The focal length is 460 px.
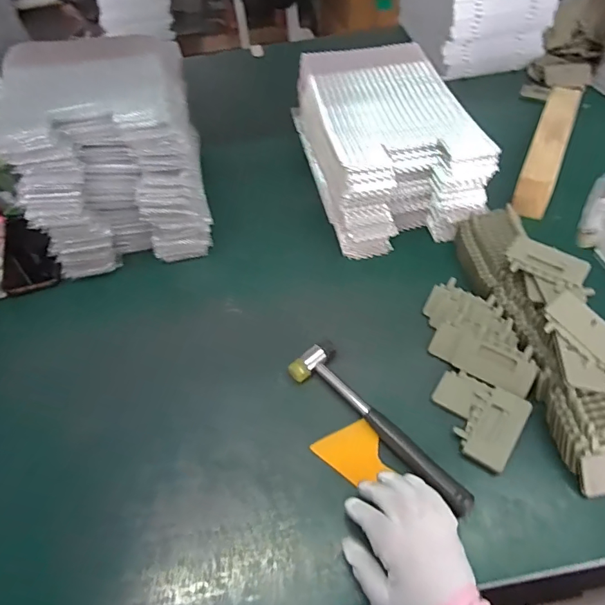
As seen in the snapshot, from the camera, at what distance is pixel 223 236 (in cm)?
72.3

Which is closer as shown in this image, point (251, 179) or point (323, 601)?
point (323, 601)

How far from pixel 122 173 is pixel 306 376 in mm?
358

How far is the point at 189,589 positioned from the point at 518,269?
19.36 inches

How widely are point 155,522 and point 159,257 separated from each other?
1.219 feet

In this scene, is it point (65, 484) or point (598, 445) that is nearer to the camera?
point (598, 445)

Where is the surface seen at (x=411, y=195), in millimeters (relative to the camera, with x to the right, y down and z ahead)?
(158, -155, 668)

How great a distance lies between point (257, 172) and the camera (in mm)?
833

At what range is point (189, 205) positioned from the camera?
24.83 inches

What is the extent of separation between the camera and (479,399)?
509 millimetres

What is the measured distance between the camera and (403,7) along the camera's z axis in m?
1.14

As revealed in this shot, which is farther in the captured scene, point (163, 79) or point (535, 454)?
point (163, 79)

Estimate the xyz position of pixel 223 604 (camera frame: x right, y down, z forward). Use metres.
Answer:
(-0.072, 0.273, 0.418)

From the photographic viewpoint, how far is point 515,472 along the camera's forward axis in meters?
0.48

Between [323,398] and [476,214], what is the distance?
1.116 ft

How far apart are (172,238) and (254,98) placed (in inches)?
20.20

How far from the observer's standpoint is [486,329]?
1.752 feet

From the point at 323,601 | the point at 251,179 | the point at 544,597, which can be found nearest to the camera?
the point at 323,601

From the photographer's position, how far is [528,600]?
0.51 metres

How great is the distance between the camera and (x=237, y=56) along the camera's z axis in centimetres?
112.6

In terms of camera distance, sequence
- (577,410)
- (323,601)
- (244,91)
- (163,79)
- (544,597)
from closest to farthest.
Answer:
(323,601) → (577,410) → (544,597) → (163,79) → (244,91)

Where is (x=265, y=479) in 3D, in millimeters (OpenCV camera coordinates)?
(-39, 189, 491)

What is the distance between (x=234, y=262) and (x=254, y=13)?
86.55 inches
